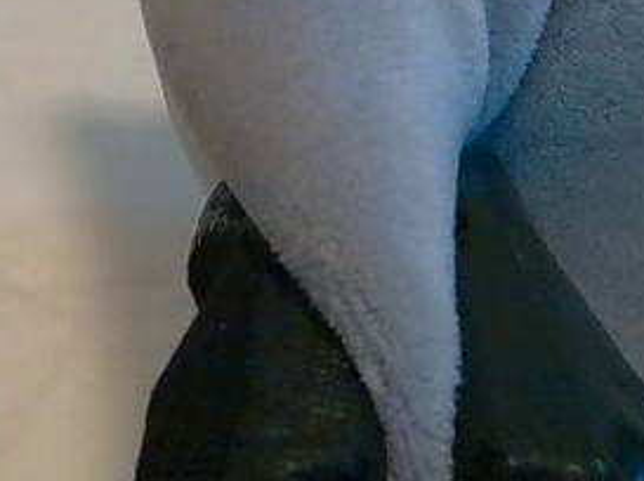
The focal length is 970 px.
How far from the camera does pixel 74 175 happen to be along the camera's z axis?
1.287ft

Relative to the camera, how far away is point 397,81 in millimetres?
75

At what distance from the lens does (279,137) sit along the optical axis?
7.3 centimetres

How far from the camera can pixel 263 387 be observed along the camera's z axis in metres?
0.06

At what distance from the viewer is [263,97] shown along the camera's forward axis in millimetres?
75

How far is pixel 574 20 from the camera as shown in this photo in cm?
9.4

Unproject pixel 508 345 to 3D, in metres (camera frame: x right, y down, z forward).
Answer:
(0.012, 0.007, 0.063)

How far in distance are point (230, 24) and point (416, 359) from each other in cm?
3.4

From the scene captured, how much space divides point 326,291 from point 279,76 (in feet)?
0.06

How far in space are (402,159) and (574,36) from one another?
34mm

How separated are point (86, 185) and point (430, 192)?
336mm

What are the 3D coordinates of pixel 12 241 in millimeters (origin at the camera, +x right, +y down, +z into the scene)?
(-117, 0, 368)

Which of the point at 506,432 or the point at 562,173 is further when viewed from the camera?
the point at 562,173

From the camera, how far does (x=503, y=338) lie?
0.209ft

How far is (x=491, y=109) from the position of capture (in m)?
0.09

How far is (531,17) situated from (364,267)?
0.125 feet

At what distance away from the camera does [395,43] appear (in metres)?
0.08

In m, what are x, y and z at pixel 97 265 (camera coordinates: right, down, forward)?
(-0.083, 0.009, 0.363)

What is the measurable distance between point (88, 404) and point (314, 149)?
0.896 ft
